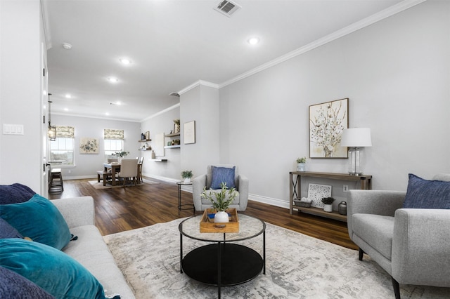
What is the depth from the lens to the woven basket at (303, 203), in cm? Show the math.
Opposite edges: (293, 202), (311, 204)
Physical size parallel to the image plane ≈ 29.3 cm
Size in the image = √((311 - 293)² + (204 - 202)²) = 18 px
Focal length ≈ 220 px
Distance from the camera = focal length · physical size / size in the image = 220 · 29.3 / 18 = 358.1 cm
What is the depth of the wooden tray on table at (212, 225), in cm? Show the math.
Opposite edges: (199, 222), (238, 221)
Physical size parallel to the image plane ≈ 30.8 cm
Size in the image = √((238 - 199)² + (222 - 221)²) = 39 px
Distance from the camera = focal length · physical size / size in the image = 220 · 30.8 / 39 = 173.7 cm
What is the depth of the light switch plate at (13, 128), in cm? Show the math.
Opposite edges: (2, 129), (23, 129)
Physical size parallel to the image plane ≈ 20.9 cm
Size in the image = 23 - 2 = 21 px
Distance from the camera = focal length · physical size / size in the image = 220 · 20.9 / 21 = 219.0 cm
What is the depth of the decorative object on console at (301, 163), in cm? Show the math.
Opposite edges: (301, 157), (301, 171)
Physical size parallel to the image plane ≈ 23.6 cm
Size in the image = 171 - 157 = 14 px
Distance from the camera = focal length · physical size / size in the image = 220 · 23.6 / 14 = 370.9 cm
